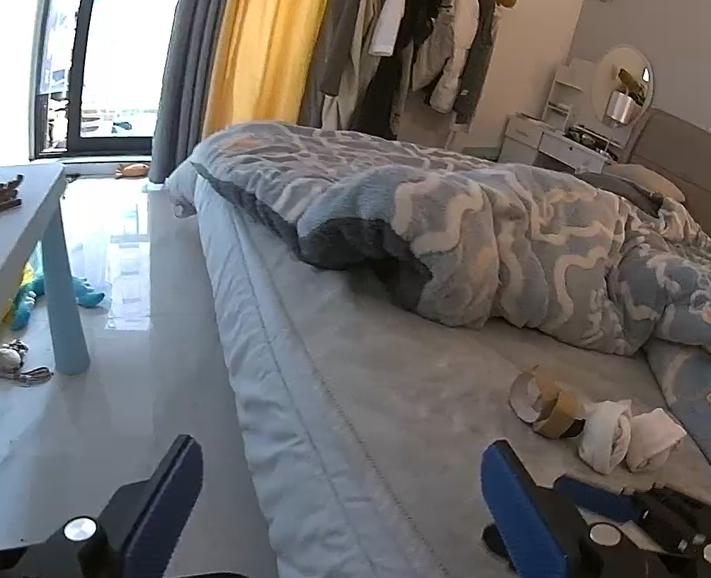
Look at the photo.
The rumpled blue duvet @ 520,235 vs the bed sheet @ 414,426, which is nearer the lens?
The bed sheet
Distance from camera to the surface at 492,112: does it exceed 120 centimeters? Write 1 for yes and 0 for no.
1
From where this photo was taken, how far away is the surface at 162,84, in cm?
159 centimeters
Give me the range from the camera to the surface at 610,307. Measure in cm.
57 centimeters
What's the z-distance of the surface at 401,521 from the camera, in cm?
26 centimeters
